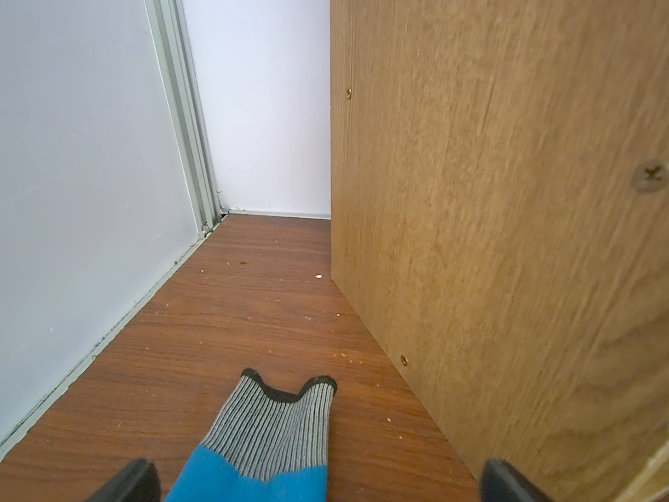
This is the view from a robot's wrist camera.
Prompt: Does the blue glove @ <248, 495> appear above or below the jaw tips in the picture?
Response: Below.

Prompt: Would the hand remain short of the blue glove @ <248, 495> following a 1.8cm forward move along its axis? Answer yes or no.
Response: Yes.

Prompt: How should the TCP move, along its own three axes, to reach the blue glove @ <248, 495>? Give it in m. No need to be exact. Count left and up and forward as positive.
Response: 0.03, -0.09, 0.04

